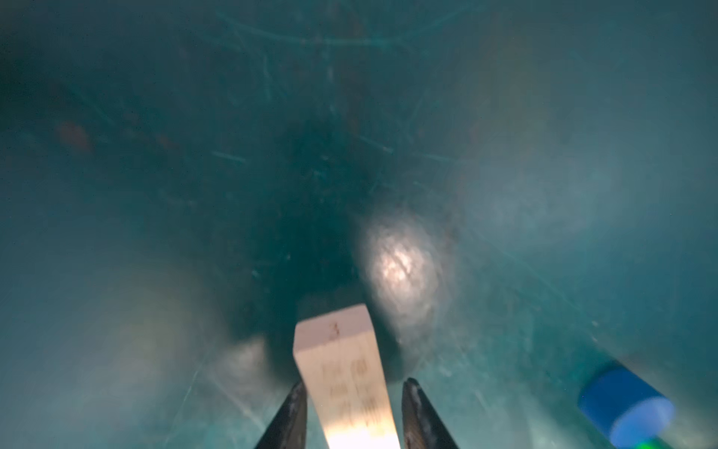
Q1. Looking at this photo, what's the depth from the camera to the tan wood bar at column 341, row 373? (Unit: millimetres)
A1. 78

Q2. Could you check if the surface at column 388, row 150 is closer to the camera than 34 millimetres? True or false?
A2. false

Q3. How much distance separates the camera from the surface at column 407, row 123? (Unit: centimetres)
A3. 7.2

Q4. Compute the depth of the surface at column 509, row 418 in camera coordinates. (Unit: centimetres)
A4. 12.2

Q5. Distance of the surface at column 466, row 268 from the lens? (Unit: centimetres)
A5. 9.0

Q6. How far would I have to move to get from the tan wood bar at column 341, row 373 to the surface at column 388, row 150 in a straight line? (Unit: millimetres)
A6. 65

